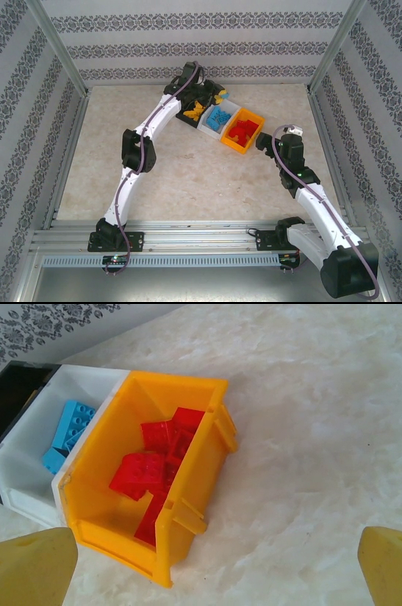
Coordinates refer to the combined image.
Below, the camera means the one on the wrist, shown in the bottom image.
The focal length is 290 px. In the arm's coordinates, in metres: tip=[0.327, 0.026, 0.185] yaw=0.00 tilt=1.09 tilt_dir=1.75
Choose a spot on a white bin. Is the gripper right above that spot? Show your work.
White bin: at (18, 467)
Where the gripper would land: (288, 596)
Error right in the image ≈ -0.285 m
Error up in the image ≈ 0.139 m
Image right, in the arm's axes = (cos(yaw), sin(yaw)) = (cos(0.00), sin(0.00)) = (1.000, 0.000)
Image up, in the arm's axes = (-sin(yaw), cos(yaw)) = (0.000, 1.000)
Move = error right · image right + error up · image up = -0.285 · (1.000, 0.000) + 0.139 · (0.000, 1.000) = (-0.285, 0.139) m
Goal = tip + move = (0.327, 0.026) + (-0.285, 0.139) = (0.042, 0.165) m
Distance to move = √((-0.285)² + 0.139²) = 0.317 m
Lined up (within 0.02 m)? 0.317 ≥ 0.02, so no
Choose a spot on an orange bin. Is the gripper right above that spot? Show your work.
Orange bin: at (105, 437)
Where the gripper would land: (288, 596)
Error right in the image ≈ -0.152 m
Error up in the image ≈ 0.140 m
Image right, in the arm's axes = (cos(yaw), sin(yaw)) = (cos(0.00), sin(0.00)) = (1.000, 0.000)
Image up, in the arm's axes = (-sin(yaw), cos(yaw)) = (0.000, 1.000)
Move = error right · image right + error up · image up = -0.152 · (1.000, 0.000) + 0.140 · (0.000, 1.000) = (-0.152, 0.140) m
Goal = tip + move = (0.327, 0.026) + (-0.152, 0.140) = (0.175, 0.166) m
Distance to move = √((-0.152)² + 0.140²) = 0.207 m
Lined up (within 0.02 m)? 0.207 ≥ 0.02, so no
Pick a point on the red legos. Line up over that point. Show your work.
Red legos: at (153, 467)
Where the gripper would land: (288, 596)
Error right in the image ≈ -0.109 m
Error up in the image ≈ 0.112 m
Image right, in the arm's axes = (cos(yaw), sin(yaw)) = (cos(0.00), sin(0.00)) = (1.000, 0.000)
Image up, in the arm's axes = (-sin(yaw), cos(yaw)) = (0.000, 1.000)
Move = error right · image right + error up · image up = -0.109 · (1.000, 0.000) + 0.112 · (0.000, 1.000) = (-0.109, 0.112) m
Goal = tip + move = (0.327, 0.026) + (-0.109, 0.112) = (0.218, 0.138) m
Distance to move = √((-0.109)² + 0.112²) = 0.156 m
Lined up already (within 0.02 m)? 0.156 ≥ 0.02, so no
